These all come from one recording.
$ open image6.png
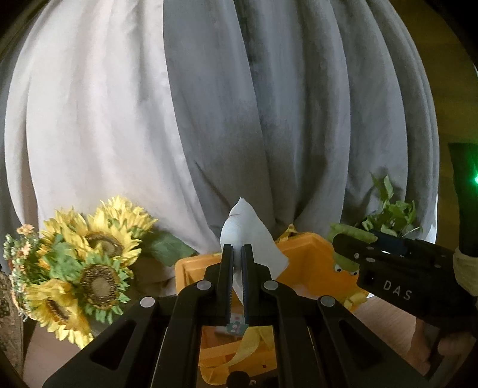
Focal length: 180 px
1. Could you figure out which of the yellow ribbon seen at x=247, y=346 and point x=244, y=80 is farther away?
point x=244, y=80
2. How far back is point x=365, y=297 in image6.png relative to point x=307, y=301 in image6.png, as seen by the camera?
11.0 cm
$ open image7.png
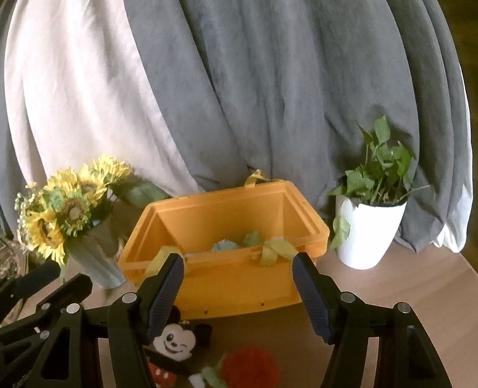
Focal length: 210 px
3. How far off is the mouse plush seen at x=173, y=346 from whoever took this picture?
21.2 cm
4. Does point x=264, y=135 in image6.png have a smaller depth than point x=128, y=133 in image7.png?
yes
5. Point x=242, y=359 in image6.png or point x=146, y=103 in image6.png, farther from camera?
point x=146, y=103 in image6.png
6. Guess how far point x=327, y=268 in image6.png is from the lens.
30.9 cm
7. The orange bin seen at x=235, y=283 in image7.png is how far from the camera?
27.2 cm
